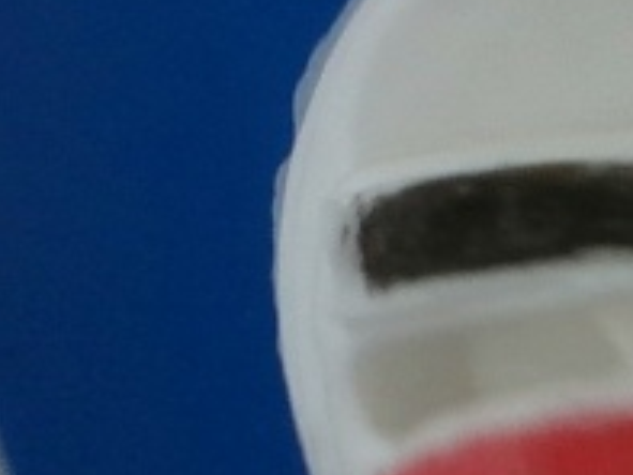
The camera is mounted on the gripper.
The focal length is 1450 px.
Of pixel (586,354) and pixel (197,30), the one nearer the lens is pixel (586,354).
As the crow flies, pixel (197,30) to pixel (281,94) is 11 mm.
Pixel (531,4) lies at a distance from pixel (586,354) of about 33 mm.
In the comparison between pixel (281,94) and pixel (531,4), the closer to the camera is pixel (531,4).
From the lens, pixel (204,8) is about 154 mm away.
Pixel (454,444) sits 115 mm from the camera.
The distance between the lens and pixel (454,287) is 121 mm.
